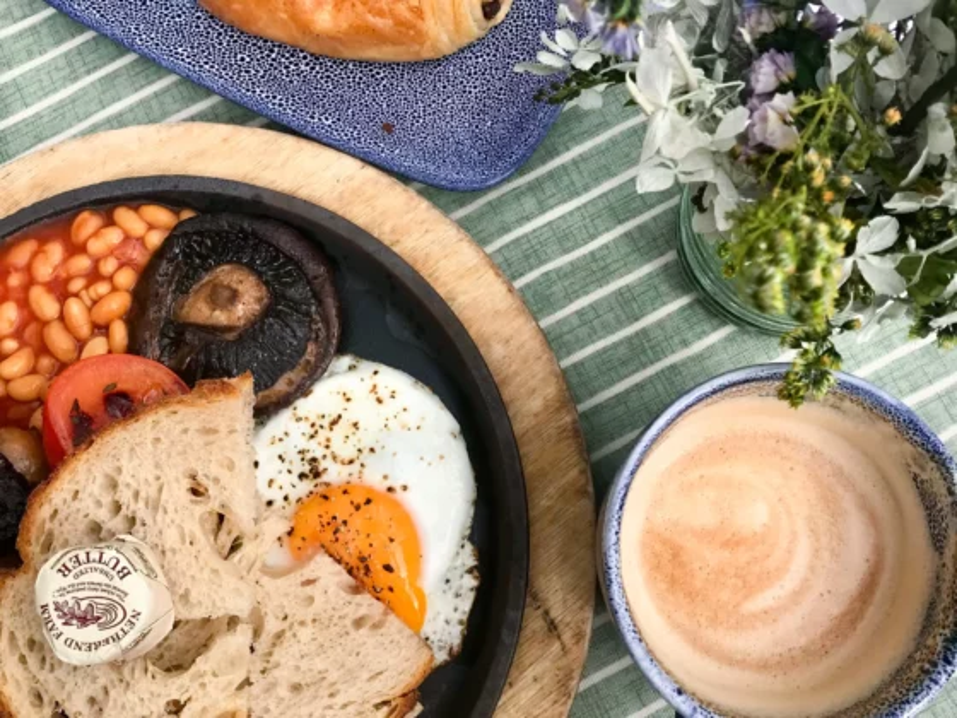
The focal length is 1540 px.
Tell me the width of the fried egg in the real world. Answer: 7.2 cm.
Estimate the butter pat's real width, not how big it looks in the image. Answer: 3.6 cm.
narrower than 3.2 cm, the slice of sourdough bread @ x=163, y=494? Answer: No.
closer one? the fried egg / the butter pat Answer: The butter pat.
